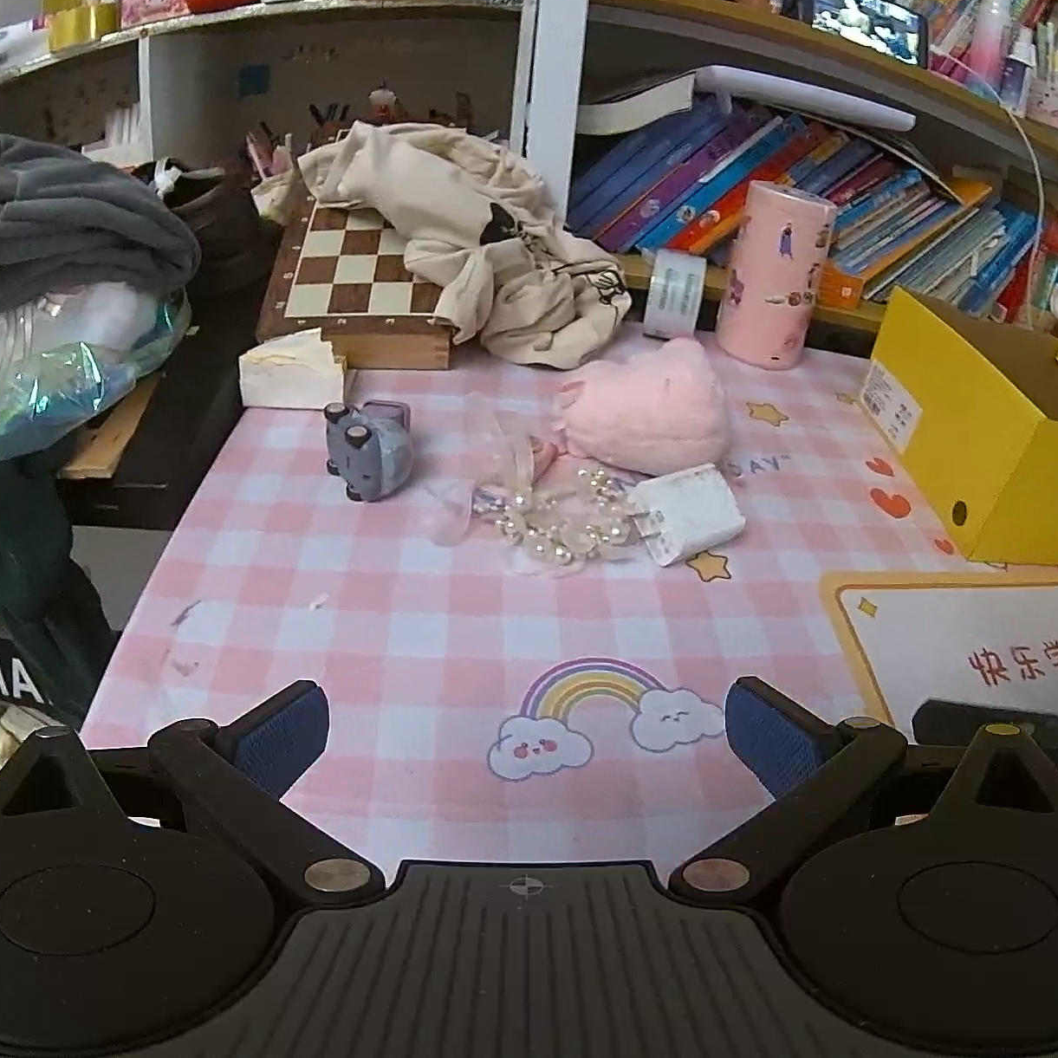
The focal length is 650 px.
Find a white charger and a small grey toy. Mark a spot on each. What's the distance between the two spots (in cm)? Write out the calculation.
White charger: pixel (689, 515), depth ≈ 34.0 cm
Small grey toy: pixel (368, 451), depth ≈ 34.5 cm
Difference across the image ≈ 17.7 cm
Depth difference = 34.5 − 34.0 = 0.5 cm
Straight-line distance = √(difference across the image² + depth difference²) = √(17.7² + 0.5²) = 17.7 cm
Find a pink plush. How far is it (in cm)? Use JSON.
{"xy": [650, 417], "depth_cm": 36.8}
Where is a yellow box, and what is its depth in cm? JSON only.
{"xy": [1022, 460], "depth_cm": 32.3}
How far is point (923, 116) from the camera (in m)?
0.591
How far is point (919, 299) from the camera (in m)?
0.465
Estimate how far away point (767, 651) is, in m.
0.309
